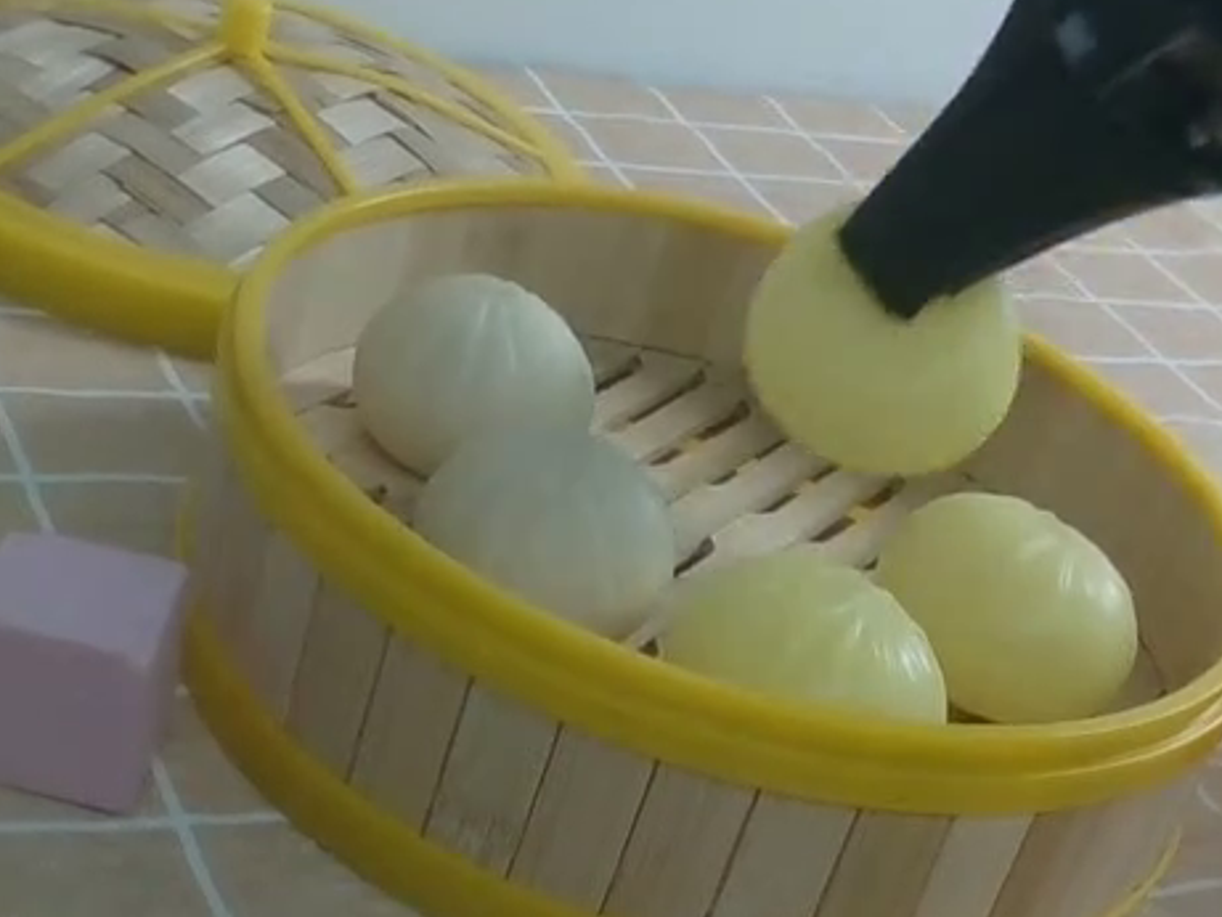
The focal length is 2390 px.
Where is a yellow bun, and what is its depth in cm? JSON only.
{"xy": [884, 390], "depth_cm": 51.5}
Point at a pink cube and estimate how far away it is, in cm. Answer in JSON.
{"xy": [70, 621], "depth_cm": 42.2}
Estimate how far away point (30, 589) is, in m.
0.427
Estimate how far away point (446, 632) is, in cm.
41.1
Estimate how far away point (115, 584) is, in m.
0.435
